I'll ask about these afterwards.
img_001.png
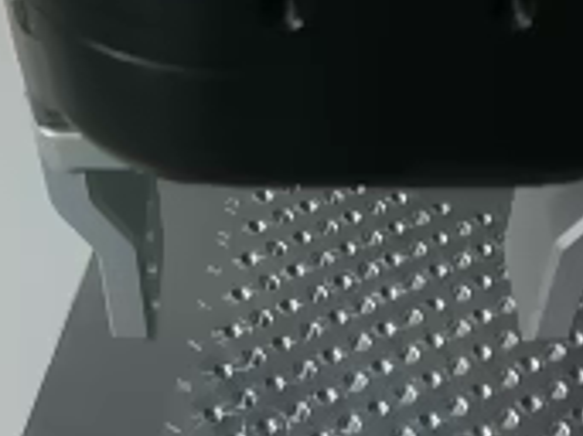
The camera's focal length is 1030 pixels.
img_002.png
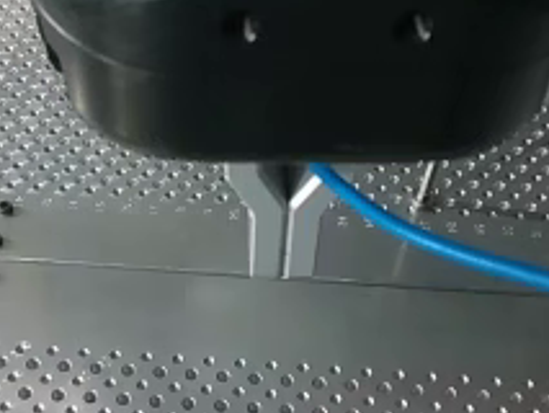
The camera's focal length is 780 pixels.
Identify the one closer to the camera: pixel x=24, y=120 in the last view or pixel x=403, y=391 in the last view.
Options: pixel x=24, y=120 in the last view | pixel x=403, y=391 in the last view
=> pixel x=403, y=391 in the last view
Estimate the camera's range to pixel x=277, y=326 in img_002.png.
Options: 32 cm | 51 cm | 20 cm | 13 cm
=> 51 cm
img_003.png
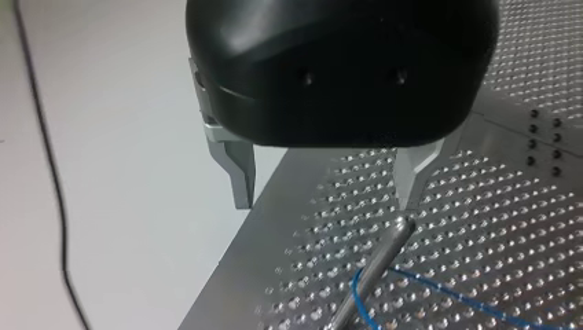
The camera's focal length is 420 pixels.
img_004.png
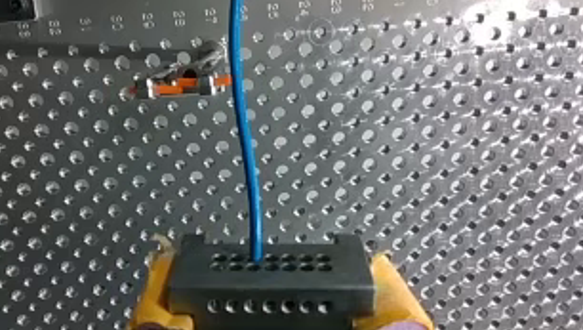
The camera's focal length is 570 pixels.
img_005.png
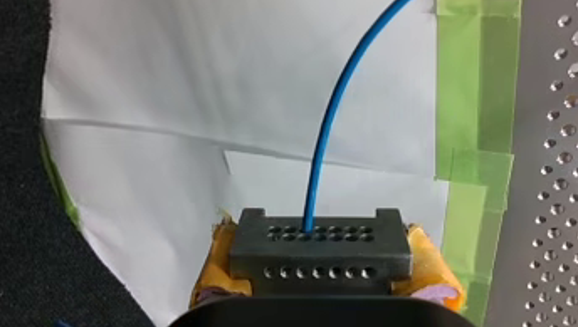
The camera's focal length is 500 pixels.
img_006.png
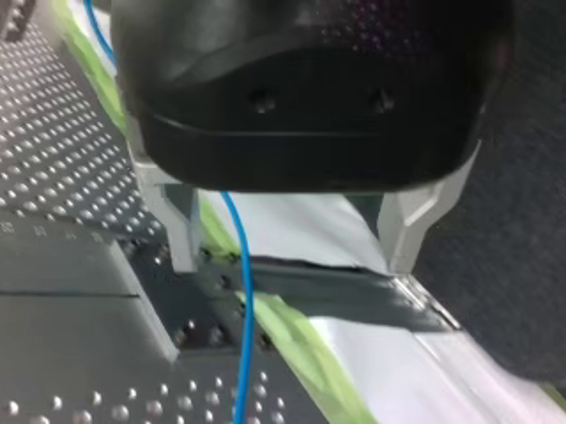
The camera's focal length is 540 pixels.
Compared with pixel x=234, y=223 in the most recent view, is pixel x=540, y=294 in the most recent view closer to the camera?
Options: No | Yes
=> No
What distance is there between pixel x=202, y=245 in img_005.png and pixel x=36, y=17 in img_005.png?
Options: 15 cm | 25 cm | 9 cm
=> 25 cm
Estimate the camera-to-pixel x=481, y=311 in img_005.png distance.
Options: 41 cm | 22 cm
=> 41 cm
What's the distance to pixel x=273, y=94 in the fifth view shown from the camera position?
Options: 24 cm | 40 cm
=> 40 cm
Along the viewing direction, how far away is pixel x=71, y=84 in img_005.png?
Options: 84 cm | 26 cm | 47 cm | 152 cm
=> 47 cm
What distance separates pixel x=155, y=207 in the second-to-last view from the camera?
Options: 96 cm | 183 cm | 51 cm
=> 51 cm
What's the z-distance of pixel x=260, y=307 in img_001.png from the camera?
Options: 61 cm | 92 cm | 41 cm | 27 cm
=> 41 cm
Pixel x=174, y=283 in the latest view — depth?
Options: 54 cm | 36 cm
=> 36 cm
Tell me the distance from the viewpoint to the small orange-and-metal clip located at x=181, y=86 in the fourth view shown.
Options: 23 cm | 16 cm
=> 23 cm
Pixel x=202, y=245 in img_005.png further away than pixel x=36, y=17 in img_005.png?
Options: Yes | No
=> Yes
